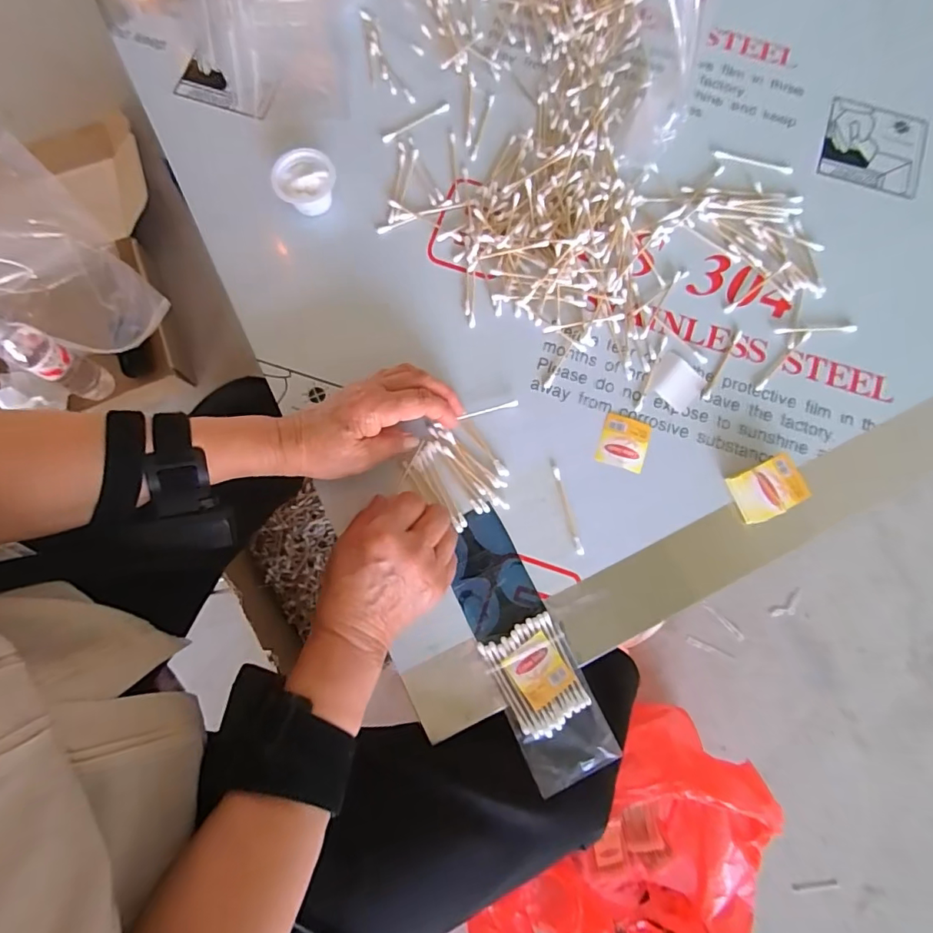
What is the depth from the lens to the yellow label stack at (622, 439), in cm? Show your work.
Edge pixels: (631, 417), (616, 467)
Real size across the view: about 4.4 cm
Apparent size = sqrt((631 - 616)^2 + (467 - 417)^2) = 52 px
Focal length: about 500 px
Distance from the camera = focal length * real size / apparent size = 500 * 4.4 / 52 = 42.3 cm
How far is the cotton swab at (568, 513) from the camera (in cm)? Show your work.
Edge pixels: (552, 459), (580, 556)
Real size across the view: about 8.2 cm
Apparent size = sqrt((580 - 552)^2 + (556 - 459)^2) = 101 px
Distance from the camera = focal length * real size / apparent size = 500 * 8.2 / 101 = 40.6 cm
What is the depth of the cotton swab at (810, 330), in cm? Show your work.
Edge pixels: (773, 330), (857, 329)
Real size across the view: about 7.4 cm
Apparent size = sqrt((857 - 773)^2 + (330 - 329)^2) = 84 px
Distance from the camera = focal length * real size / apparent size = 500 * 7.4 / 84 = 44.0 cm
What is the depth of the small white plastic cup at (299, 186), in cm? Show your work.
Edge pixels: (306, 147), (306, 216)
Real size across the view: about 6.2 cm
Apparent size = 216 - 147 = 69 px
Distance from the camera = focal length * real size / apparent size = 500 * 6.2 / 69 = 44.9 cm
